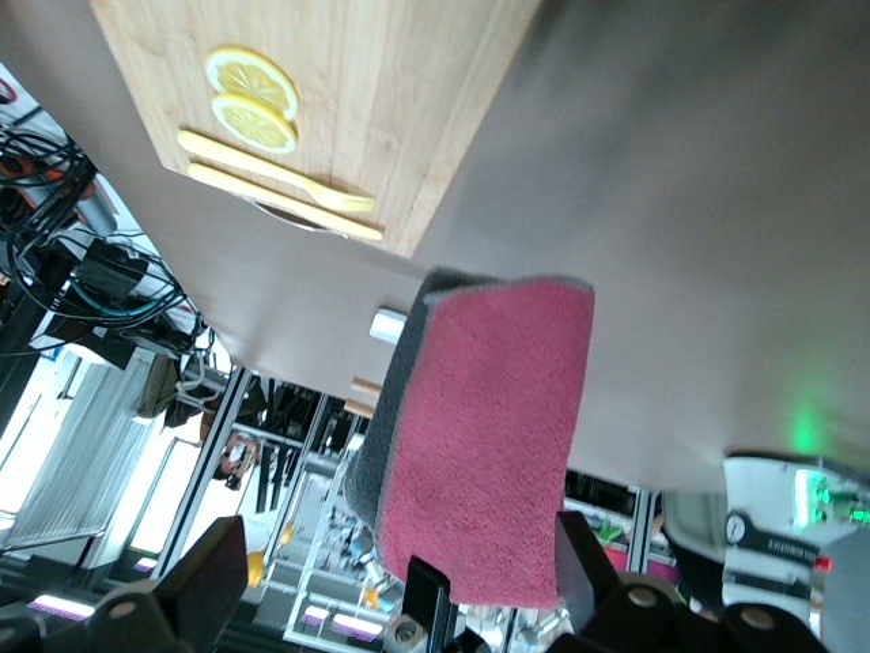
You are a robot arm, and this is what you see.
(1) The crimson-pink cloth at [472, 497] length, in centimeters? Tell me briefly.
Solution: At full length, the crimson-pink cloth at [472, 497] measures close to 16.5 cm.
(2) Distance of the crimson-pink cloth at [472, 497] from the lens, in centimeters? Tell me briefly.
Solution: The camera is separated from the crimson-pink cloth at [472, 497] by 26.4 cm.
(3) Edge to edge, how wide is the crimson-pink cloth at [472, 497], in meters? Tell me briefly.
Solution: Width-wise, the crimson-pink cloth at [472, 497] comes in at 0.091 m.
